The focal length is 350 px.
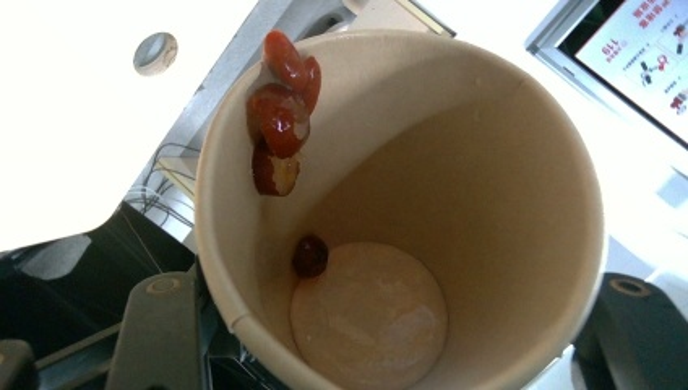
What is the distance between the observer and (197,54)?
0.376 meters

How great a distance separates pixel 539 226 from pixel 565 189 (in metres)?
0.012

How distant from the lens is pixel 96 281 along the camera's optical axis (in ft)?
4.140

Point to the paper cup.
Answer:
(455, 187)

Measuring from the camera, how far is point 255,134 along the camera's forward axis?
9.0cm

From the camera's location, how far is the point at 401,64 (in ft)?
0.335

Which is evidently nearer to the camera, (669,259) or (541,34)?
(541,34)

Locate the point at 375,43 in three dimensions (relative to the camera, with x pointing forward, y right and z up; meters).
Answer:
(0.096, 0.009, 0.042)

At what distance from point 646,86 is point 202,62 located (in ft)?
4.844

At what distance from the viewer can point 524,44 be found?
127.0cm

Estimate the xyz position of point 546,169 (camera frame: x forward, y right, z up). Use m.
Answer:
(0.085, 0.049, 0.006)

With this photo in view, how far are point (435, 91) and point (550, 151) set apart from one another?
0.127 ft

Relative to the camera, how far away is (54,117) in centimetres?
29.3

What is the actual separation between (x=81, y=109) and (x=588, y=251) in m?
0.378

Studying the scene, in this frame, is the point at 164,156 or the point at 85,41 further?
the point at 164,156

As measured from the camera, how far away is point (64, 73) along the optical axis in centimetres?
27.3

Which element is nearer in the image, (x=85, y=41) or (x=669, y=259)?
(x=85, y=41)

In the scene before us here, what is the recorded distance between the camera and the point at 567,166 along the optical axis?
0.079 meters
